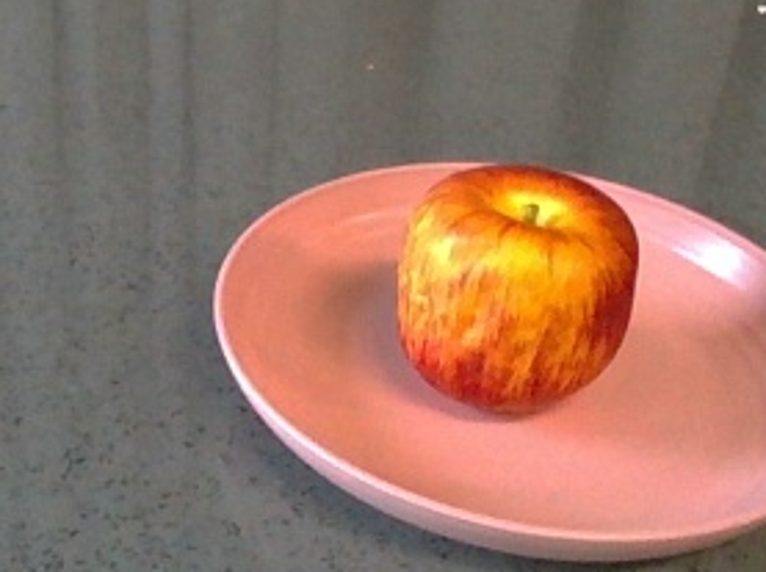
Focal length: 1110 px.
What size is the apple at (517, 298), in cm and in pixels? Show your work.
Physical size ≈ 7.3 cm
Edge pixels: (517, 167), (517, 410)
Size in pixels = 410 - 167 = 243 px
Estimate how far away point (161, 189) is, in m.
0.47
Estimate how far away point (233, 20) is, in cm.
66.6
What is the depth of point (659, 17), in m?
0.67
